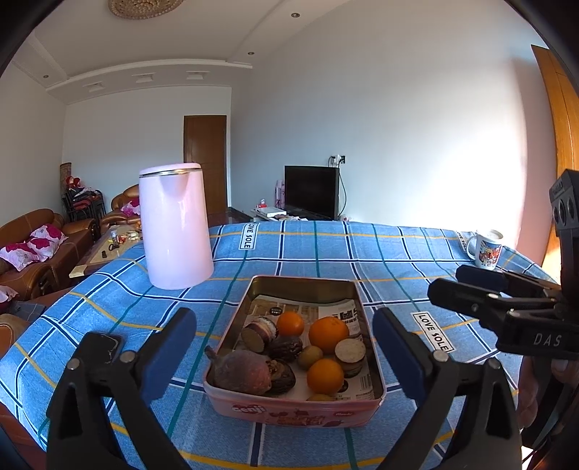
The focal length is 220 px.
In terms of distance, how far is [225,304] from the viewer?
12.60 inches

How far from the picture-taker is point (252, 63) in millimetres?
2699

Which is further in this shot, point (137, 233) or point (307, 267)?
point (137, 233)

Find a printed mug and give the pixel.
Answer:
[487, 248]

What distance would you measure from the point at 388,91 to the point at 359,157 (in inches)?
24.02

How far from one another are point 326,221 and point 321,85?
6.328 feet

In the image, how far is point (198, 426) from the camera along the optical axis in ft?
0.452

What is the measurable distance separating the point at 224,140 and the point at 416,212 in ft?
13.033

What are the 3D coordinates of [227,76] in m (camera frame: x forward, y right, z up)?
(3.080, -1.033, 3.139)

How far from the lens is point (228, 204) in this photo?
4.564 metres

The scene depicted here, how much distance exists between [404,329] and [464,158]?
1.409 m

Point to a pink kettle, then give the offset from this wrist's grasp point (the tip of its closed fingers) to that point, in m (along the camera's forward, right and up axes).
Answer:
(174,226), offset (0.205, -0.179, 0.069)

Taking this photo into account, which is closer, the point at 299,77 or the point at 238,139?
the point at 299,77

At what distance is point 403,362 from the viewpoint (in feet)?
0.236

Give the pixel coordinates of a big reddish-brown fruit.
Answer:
[241,372]

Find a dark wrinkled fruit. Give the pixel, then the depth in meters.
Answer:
[285, 348], 0.214 meters

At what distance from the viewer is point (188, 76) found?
2780mm

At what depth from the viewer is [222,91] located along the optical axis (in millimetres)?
3571

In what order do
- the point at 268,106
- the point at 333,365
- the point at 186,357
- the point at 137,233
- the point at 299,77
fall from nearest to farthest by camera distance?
the point at 333,365 < the point at 186,357 < the point at 137,233 < the point at 299,77 < the point at 268,106

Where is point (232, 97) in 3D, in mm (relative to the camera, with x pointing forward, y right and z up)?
(3642, -1018, 3031)

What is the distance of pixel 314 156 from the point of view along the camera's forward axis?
2067 millimetres

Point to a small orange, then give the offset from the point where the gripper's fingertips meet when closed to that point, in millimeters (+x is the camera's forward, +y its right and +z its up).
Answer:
(290, 323), offset (121, 9, -55)

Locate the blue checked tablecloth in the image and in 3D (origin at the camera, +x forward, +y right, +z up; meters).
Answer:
[362, 253], at (0.485, 0.181, -0.014)
